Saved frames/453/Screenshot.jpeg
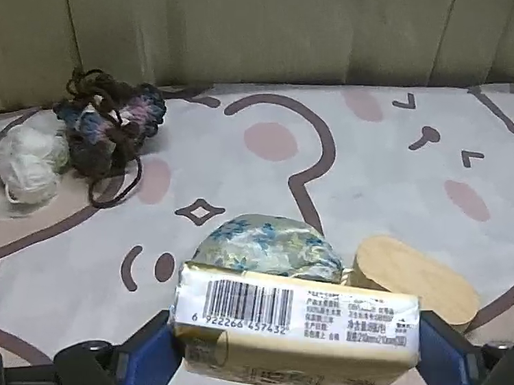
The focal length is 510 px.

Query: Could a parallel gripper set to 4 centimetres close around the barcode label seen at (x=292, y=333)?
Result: Yes.
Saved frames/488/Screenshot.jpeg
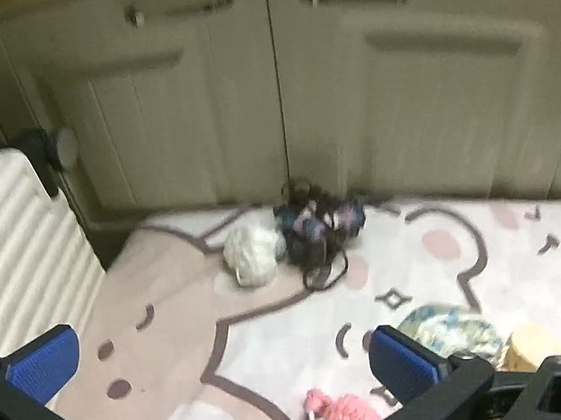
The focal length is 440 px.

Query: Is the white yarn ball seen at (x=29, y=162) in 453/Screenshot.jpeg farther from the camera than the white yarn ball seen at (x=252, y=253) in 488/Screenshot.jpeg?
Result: No.
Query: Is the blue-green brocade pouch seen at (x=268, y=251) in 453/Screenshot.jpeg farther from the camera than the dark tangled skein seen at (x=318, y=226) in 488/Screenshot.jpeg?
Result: No.
